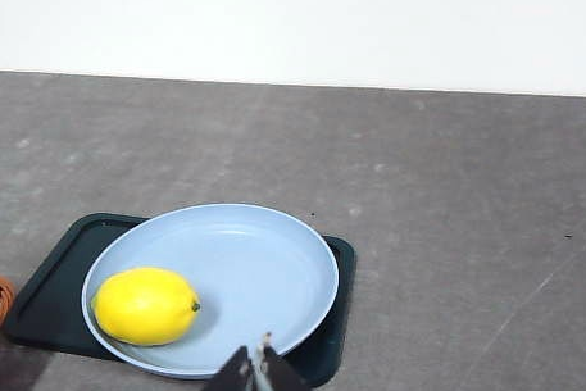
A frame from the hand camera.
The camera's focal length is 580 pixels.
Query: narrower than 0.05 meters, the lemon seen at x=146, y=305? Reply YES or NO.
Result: NO
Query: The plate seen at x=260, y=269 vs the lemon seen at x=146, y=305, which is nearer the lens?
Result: the lemon
